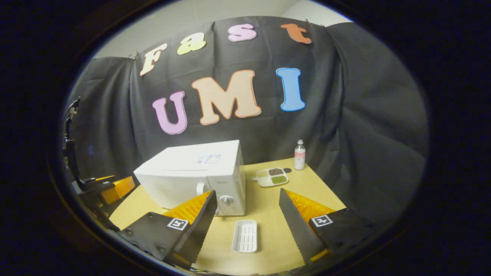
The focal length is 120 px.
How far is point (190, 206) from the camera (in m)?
0.096
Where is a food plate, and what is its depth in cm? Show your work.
Location: (273, 176)
Endpoints: (254, 179), (287, 175)
Apparent span = √((287 − 254)² + (179 − 175)²) = 33 px
Physical span ≈ 17.2 cm
Distance = focal length × physical span ÷ apparent span = 120 × 17.2 ÷ 33 = 62.5 cm
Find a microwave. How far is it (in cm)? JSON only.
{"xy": [191, 176], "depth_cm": 32.1}
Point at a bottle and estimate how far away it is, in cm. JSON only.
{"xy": [300, 155], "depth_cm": 60.3}
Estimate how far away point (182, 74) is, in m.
0.594
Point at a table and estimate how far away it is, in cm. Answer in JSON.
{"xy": [264, 207], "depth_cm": 42.0}
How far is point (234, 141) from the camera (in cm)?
57.2
